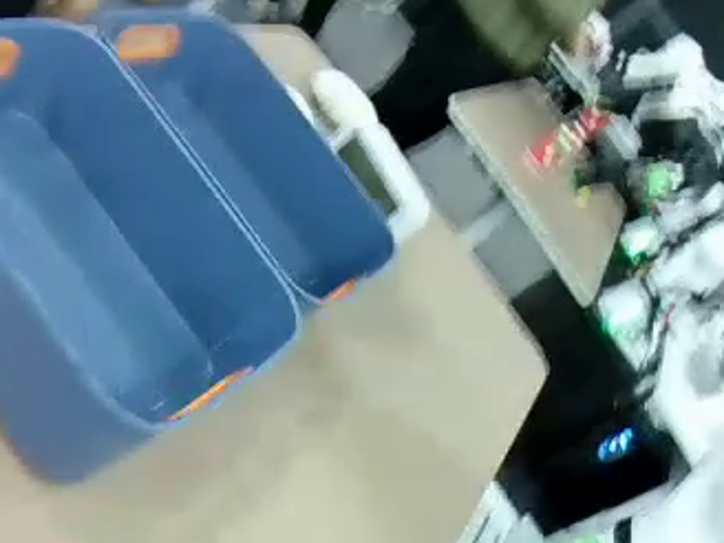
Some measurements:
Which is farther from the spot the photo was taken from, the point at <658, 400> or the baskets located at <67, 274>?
point at <658, 400>
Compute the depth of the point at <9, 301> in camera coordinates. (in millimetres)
374
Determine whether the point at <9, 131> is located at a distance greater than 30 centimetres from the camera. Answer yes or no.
yes
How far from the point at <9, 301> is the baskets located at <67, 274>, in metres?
0.143
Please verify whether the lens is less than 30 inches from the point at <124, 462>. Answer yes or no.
yes
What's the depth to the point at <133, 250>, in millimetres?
576
